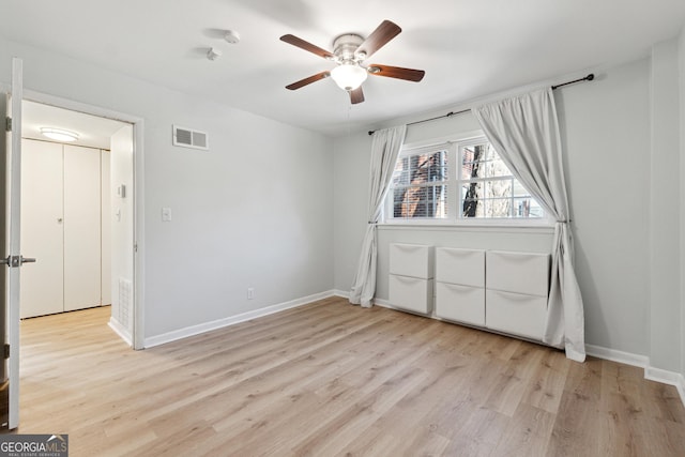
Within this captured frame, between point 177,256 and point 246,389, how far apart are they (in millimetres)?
1626

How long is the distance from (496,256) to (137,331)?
3.59 m

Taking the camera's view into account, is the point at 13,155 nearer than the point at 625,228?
Yes

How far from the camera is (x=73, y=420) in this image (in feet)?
5.88

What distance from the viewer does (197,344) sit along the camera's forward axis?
294 centimetres

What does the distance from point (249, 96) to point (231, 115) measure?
1.37 ft

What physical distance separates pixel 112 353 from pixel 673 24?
5.08 metres

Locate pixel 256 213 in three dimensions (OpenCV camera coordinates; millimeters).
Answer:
(-1090, -190, 3799)

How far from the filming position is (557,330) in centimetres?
277

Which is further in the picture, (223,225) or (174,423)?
(223,225)

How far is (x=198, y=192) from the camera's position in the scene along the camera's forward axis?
127 inches

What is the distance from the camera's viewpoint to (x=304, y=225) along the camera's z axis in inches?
174

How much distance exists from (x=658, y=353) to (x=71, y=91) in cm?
504

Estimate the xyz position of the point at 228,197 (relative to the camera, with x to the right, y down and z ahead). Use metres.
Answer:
(-1.33, -0.36, 3.50)

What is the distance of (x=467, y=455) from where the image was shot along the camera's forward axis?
1.54m

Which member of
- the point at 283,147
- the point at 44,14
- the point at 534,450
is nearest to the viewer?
the point at 534,450

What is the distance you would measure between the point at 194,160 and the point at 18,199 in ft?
5.32

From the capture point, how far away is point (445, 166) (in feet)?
12.3

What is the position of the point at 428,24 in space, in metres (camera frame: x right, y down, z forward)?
(0.59, -1.39, 2.05)

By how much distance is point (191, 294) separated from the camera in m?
3.19

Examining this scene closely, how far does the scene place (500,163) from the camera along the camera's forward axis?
10.9 ft

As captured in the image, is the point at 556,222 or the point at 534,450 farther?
the point at 556,222

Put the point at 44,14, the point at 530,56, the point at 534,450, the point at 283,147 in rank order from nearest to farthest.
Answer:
the point at 534,450, the point at 44,14, the point at 530,56, the point at 283,147
